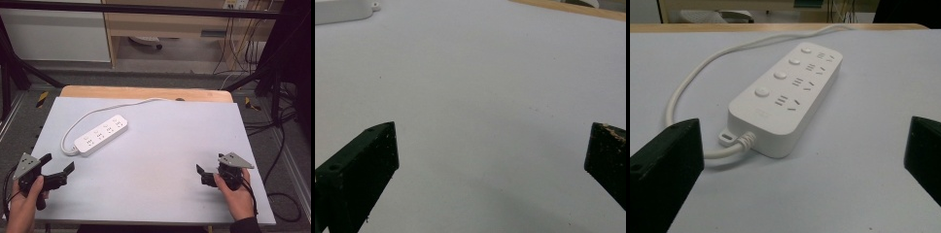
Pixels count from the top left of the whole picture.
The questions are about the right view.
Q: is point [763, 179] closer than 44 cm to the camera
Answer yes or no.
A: Yes
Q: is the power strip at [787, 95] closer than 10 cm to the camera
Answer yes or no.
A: No
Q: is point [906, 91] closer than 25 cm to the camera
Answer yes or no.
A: No
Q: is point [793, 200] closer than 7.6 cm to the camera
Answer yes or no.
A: No
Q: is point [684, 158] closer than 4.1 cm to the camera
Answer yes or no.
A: No
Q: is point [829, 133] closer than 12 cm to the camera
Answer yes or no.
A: No
